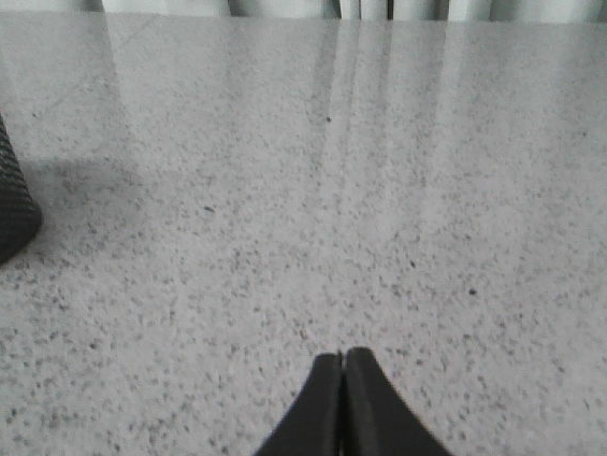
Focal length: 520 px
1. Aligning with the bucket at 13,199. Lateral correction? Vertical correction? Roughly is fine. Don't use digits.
One hundred thirty-seven millimetres to the left and twelve millimetres up.
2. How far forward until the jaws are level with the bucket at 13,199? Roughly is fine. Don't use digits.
One hundred sixteen millimetres.
